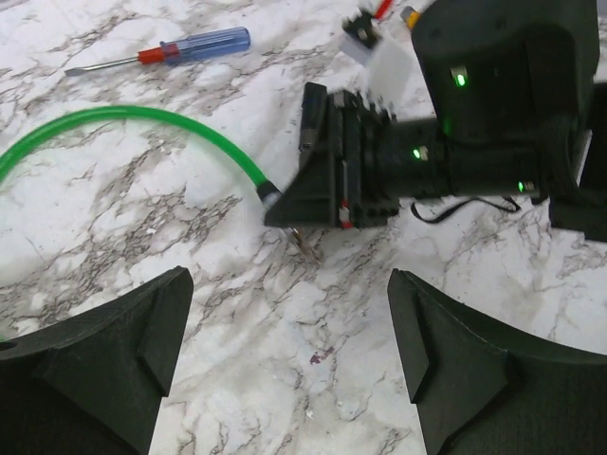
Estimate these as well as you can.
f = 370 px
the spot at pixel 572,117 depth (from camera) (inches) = 6.7
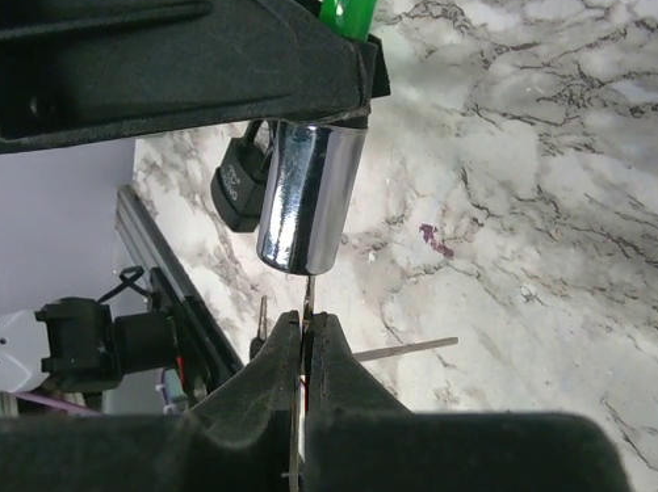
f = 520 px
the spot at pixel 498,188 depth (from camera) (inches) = 8.7
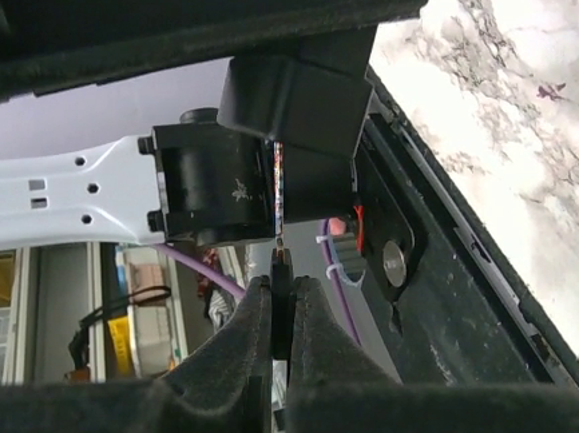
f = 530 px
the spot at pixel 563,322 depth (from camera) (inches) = 8.2
